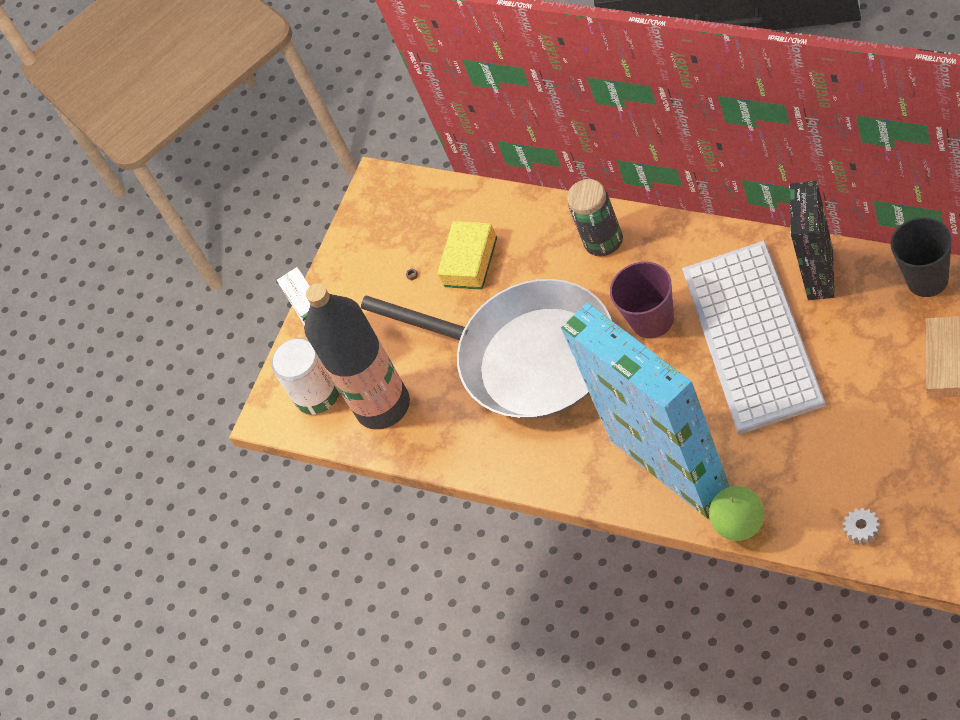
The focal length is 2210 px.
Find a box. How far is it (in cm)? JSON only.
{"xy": [647, 408], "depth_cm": 290.8}
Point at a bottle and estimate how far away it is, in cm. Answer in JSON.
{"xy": [355, 359], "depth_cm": 316.4}
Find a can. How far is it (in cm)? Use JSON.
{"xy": [304, 377], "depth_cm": 327.8}
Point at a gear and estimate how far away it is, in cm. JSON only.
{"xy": [859, 520], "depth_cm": 301.7}
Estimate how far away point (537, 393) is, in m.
3.27
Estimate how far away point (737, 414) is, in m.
3.15
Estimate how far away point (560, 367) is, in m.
3.29
